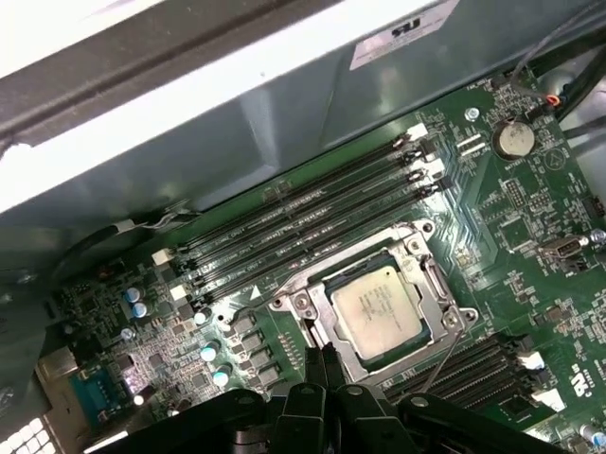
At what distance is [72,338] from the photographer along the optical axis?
198 millimetres

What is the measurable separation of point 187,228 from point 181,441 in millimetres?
135

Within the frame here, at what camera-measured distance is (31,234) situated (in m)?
0.120

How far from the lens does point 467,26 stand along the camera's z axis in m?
0.118

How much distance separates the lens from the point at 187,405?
208mm

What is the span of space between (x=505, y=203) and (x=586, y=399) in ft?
0.401

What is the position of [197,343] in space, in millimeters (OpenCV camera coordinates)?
(-58, 61, 208)

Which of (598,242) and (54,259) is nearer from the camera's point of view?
(54,259)

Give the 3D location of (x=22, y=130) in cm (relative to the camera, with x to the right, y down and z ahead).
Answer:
(-4.4, -1.6, 5.9)

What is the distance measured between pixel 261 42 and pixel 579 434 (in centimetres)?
26.9

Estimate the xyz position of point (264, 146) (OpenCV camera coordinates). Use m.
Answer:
(-0.014, -0.035, 0.149)

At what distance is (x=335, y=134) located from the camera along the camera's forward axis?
0.187 metres

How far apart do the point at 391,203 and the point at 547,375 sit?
0.398 ft

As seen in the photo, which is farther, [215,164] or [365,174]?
[365,174]

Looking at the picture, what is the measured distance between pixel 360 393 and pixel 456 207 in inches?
5.43

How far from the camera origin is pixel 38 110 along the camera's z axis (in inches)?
2.30

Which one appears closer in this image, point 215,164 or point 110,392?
point 215,164

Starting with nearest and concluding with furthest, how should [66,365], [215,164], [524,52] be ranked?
1. [215,164]
2. [66,365]
3. [524,52]

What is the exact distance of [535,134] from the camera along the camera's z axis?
0.214 m

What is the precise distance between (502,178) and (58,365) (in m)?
0.255

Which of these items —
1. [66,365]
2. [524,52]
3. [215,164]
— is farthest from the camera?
[524,52]

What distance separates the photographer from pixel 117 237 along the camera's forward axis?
0.177m

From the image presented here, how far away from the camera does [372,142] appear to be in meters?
0.209
